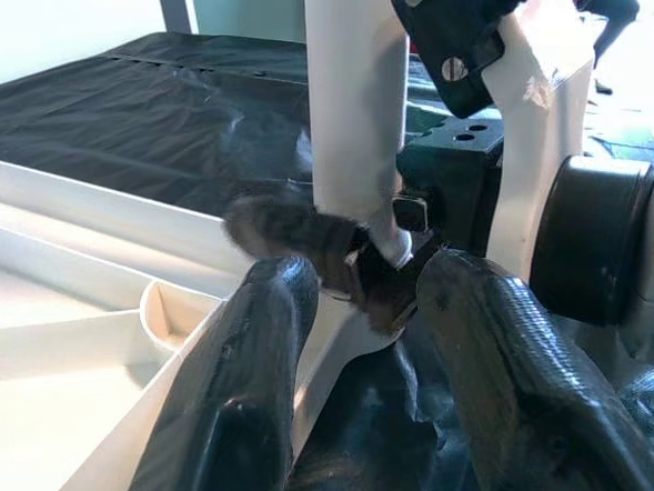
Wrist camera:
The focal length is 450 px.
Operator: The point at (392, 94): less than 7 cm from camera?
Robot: Nope.
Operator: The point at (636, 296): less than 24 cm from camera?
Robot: Yep.
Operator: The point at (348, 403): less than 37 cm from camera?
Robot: Yep.
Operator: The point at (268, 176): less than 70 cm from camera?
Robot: Yep.
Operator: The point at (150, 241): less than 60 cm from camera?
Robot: Yep.
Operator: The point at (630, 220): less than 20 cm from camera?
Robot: Yep.
